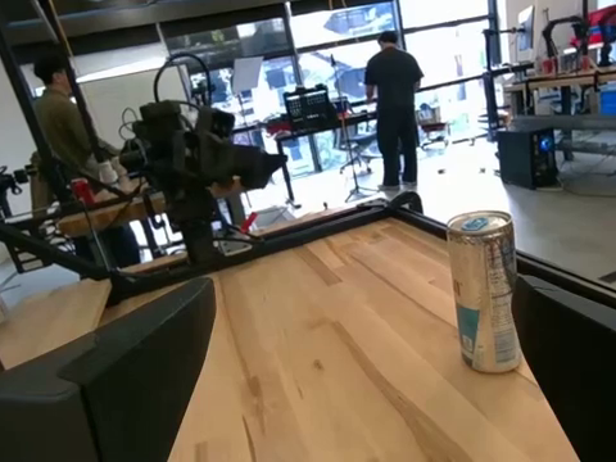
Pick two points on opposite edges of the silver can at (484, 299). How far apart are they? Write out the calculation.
Actual size ≈ 13.8 cm
Edges: (478, 212), (490, 371)
Apparent size = √((490 − 478)² + (371 − 212)²) = 159 px
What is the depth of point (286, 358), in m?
0.451
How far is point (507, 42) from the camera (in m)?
4.063
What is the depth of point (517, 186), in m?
3.488
